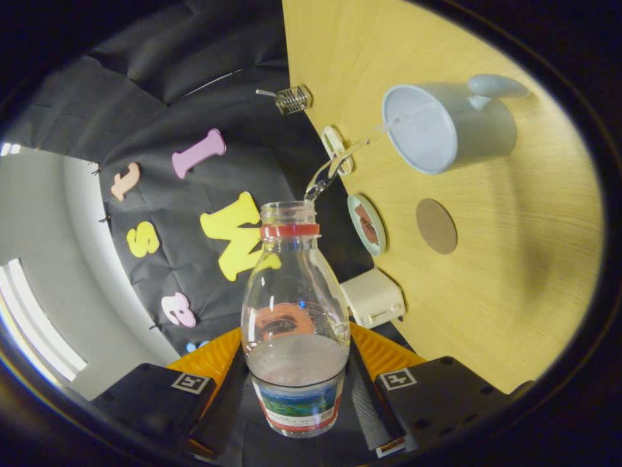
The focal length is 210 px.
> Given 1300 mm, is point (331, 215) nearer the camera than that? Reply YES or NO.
YES
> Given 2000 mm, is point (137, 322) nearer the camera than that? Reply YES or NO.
YES
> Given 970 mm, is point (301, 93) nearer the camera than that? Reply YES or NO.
YES
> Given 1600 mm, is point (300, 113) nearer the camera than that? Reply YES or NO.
YES
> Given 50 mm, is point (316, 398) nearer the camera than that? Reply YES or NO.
NO
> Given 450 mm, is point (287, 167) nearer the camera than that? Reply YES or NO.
NO
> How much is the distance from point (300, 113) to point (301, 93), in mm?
288 mm
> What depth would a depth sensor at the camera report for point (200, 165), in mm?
830 mm
